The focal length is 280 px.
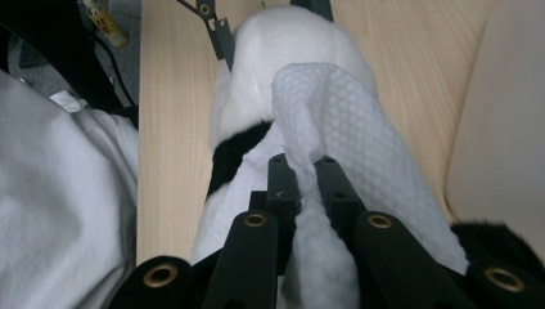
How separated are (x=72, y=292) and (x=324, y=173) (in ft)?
1.009

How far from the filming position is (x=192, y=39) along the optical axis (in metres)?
0.320

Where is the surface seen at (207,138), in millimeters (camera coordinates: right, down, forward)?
(-64, -16, 277)

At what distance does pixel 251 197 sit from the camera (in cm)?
8.8

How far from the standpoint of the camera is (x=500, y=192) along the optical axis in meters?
0.172

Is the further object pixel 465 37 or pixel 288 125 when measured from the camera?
pixel 465 37

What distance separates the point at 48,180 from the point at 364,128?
0.346 meters

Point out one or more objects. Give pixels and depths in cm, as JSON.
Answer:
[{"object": "white wipe", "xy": [333, 121], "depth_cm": 12.7}]

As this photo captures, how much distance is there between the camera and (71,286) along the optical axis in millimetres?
274

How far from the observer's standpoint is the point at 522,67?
0.187 m

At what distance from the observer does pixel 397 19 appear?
31.1 centimetres

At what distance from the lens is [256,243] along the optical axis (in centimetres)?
6.1

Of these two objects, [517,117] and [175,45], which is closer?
[517,117]

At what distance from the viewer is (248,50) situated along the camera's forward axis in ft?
0.556

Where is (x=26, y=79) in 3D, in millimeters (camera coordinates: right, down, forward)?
(-1008, -307, 1137)

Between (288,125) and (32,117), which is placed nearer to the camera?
(288,125)

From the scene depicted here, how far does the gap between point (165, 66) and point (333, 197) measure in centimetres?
29.0

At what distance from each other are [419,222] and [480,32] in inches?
12.34
